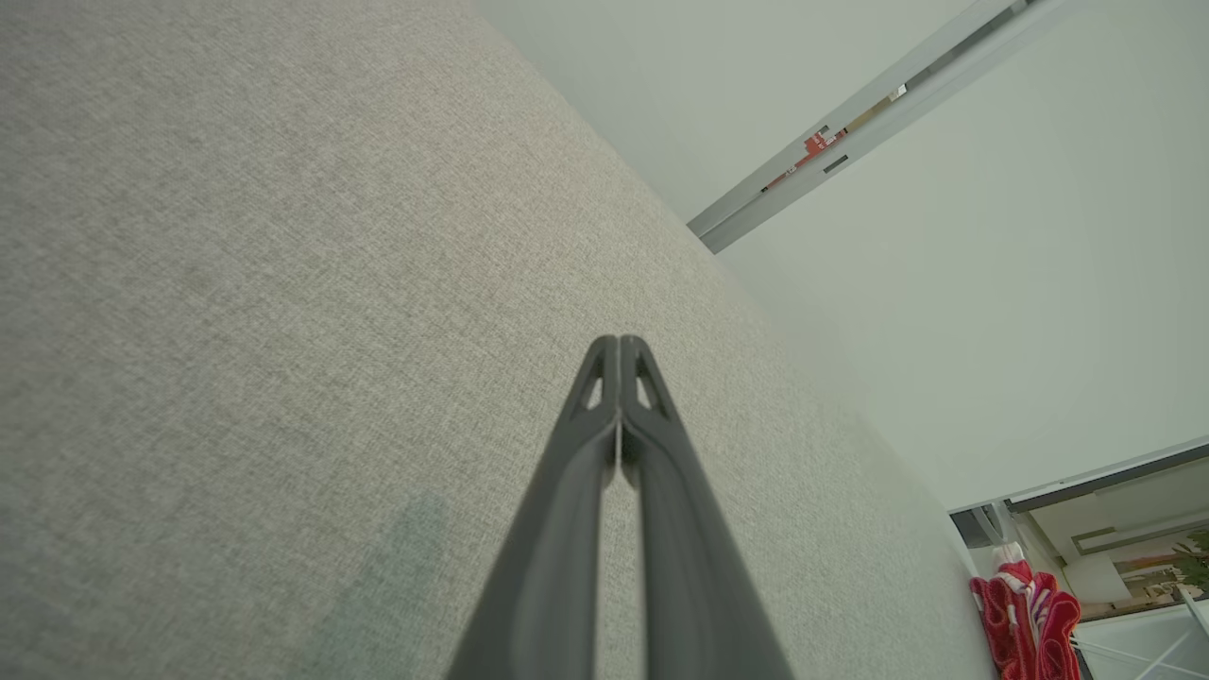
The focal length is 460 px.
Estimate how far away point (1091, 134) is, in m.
0.579
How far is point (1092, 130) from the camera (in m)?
0.575
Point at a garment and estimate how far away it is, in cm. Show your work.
Location: (1026, 614)
Opposite edges: (979, 611), (1081, 611)
Size in pixels = 1081 - 979 = 102 px
Real size ~ 9.3 cm
Depth = focal length * real size / size in pixels = 460 * 9.3 / 102 = 41.9 cm
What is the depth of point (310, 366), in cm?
14.4
